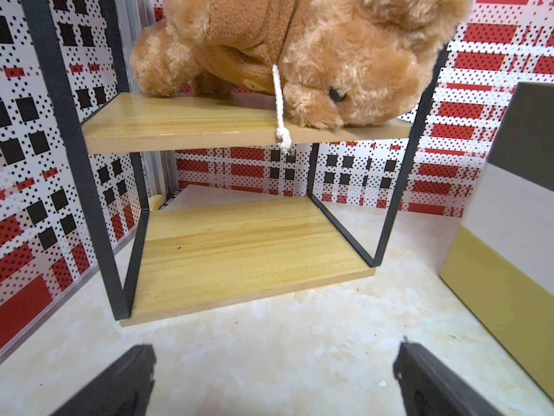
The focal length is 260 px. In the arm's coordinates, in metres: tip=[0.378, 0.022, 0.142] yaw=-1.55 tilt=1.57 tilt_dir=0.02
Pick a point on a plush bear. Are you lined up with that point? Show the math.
Plush bear: at (301, 46)
Spot straight below the gripper: below the picture
Error right in the picture ≈ 0.016 m
Error up in the picture ≈ 0.163 m
Picture right, in the arm's axes = (cos(yaw), sin(yaw)) = (cos(-1.55), sin(-1.55)) = (0.021, -1.000)
Picture up, in the arm's axes = (-sin(yaw), cos(yaw)) = (1.000, 0.021)
Move = error right × picture right + error up × picture up = 0.016 × (0.021, -1.000) + 0.163 × (1.000, 0.021) = (0.163, -0.013) m
New position = tip + move = (0.378, 0.022) + (0.163, -0.013) = (0.541, 0.009) m
Length of the move = √(0.163² + (-0.013)²) = 0.164 m
Lined up (within 0.02 m)? 0.164 ≥ 0.02, so no
